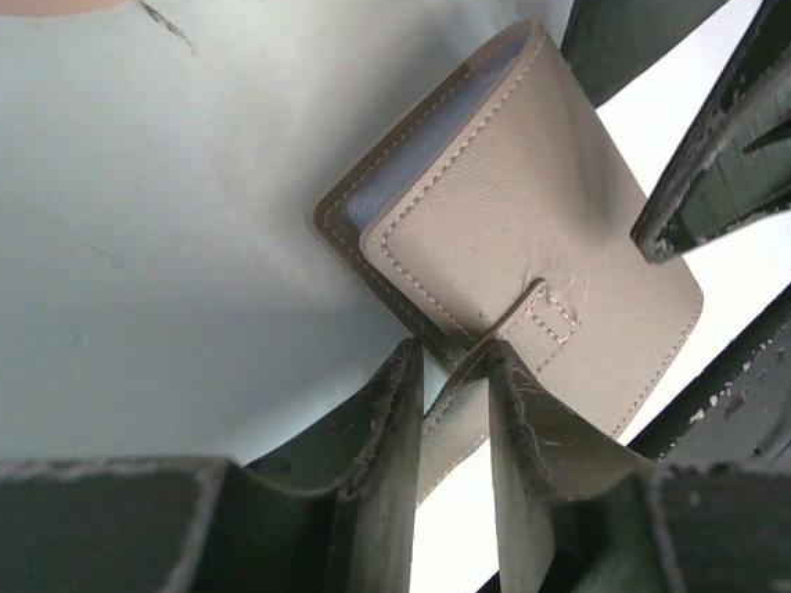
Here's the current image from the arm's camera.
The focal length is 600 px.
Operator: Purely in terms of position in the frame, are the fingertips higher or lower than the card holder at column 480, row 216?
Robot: lower
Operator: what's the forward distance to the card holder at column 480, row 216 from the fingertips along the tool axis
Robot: 0.017 metres
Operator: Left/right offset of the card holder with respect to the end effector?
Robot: right by 0.006 metres
